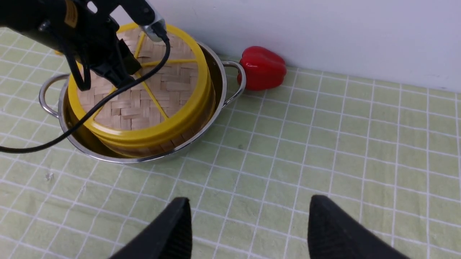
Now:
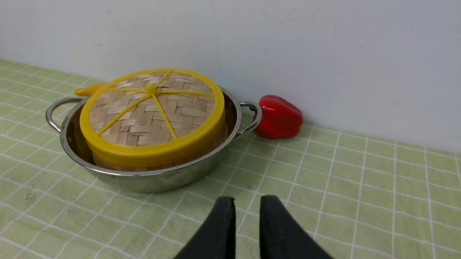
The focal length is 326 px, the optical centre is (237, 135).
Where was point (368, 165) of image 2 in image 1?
[346, 111]
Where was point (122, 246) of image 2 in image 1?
[141, 215]
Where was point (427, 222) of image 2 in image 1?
[393, 165]
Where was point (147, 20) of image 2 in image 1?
out of view
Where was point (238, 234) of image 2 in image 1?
[235, 194]
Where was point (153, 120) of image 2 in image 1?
[141, 100]
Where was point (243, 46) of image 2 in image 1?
out of view
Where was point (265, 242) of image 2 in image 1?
on the gripper
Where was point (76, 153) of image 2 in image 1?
[79, 138]
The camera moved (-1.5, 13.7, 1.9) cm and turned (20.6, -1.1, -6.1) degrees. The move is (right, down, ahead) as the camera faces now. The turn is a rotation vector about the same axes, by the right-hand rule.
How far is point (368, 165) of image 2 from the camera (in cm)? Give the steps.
Same point in image 1: (346, 111)
Lens distortion: small
With the camera's turn undone = (346, 111) rotated by (-20.6, 1.1, 6.1) degrees = (354, 244)
Shift in y = 244 - 165 = 79 px
Pixels from centre = 244 - 135 = 109 px
Depth = (focal length · move down - pixels from centre · move ahead) / shift = (326 · 13.7 - 109 · 1.9) / 79 = (4466.2 - 207.1) / 79 = 4259.1 / 79 = 53.9 cm
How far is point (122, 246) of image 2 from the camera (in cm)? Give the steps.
Same point in image 1: (141, 215)
Lens distortion: small
With the camera's turn undone = (141, 215) rotated by (-20.6, 1.1, 6.1) degrees = (116, 344)
Shift in y = 344 - 246 = 98 px
Pixels from centre = 344 - 135 = 209 px
Depth = (focal length · move down - pixels from centre · move ahead) / shift = (326 · 13.7 - 209 · 1.9) / 98 = (4466.2 - 397.1) / 98 = 4069.1 / 98 = 41.5 cm
